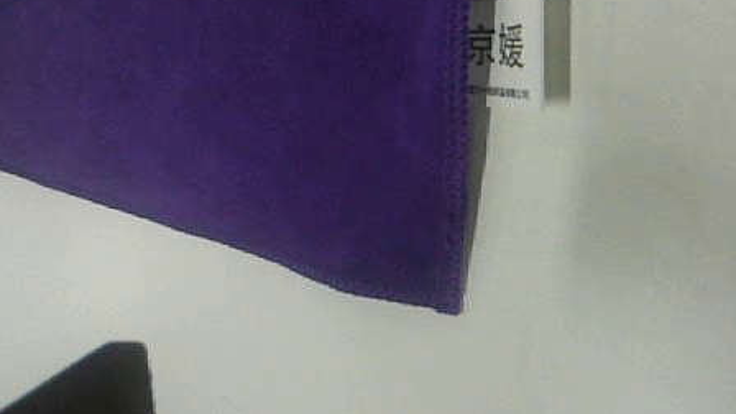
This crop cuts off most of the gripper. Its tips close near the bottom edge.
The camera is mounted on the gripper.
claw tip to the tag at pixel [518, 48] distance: 0.078 metres
